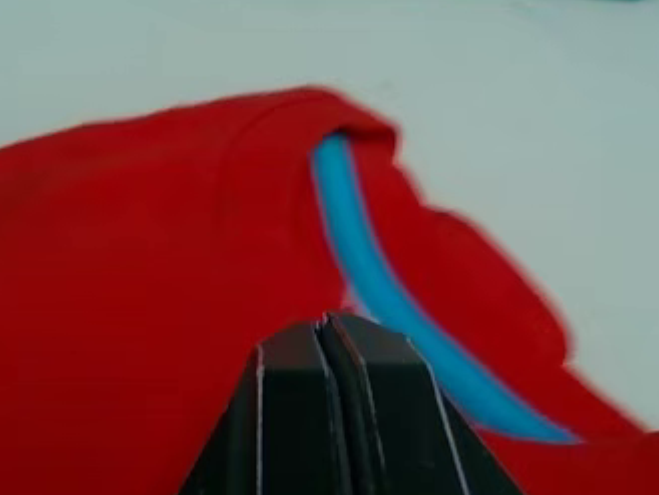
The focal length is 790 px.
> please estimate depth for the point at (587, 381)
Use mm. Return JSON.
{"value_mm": 180}
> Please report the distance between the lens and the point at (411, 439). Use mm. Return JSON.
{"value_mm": 66}
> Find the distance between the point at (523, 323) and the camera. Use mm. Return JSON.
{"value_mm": 175}
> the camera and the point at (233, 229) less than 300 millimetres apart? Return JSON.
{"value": true}
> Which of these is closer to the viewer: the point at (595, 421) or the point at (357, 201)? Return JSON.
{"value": "point at (595, 421)"}
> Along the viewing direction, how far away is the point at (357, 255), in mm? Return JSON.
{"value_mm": 175}
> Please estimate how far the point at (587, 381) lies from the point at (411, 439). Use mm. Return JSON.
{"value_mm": 127}
